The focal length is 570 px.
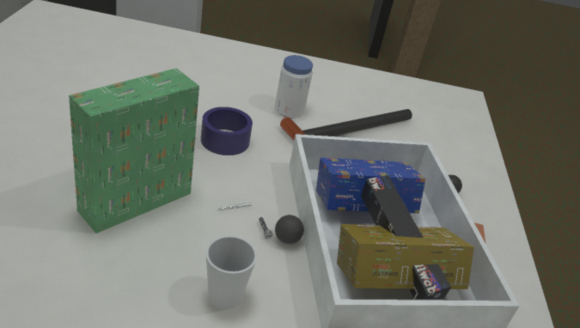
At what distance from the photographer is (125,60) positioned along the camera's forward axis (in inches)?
50.96

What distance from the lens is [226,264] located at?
2.655 ft

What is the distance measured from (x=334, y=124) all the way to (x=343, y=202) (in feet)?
0.895

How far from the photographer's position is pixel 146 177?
872 millimetres

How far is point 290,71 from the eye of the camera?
45.24 inches

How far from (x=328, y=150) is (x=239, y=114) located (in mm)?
193

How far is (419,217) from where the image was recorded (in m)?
1.016

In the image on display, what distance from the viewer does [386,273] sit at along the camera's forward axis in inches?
31.78

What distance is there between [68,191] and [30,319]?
9.95 inches

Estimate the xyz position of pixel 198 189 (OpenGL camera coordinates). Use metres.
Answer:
(-0.158, -0.044, -0.983)

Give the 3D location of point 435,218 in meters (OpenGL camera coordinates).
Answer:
(0.257, -0.097, -1.021)

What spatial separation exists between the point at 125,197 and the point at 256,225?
8.36 inches

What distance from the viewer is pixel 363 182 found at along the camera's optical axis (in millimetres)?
941

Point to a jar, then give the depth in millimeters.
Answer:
[294,86], 1161 millimeters

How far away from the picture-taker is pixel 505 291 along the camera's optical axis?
0.806m

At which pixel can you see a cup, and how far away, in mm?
(228, 259), 806 mm

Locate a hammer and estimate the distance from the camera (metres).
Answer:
(347,124), 1.183 metres

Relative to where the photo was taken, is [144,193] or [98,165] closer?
[98,165]

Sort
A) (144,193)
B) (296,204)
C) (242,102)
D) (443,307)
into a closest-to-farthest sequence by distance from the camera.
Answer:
(443,307)
(144,193)
(296,204)
(242,102)

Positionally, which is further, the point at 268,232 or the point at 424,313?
the point at 268,232
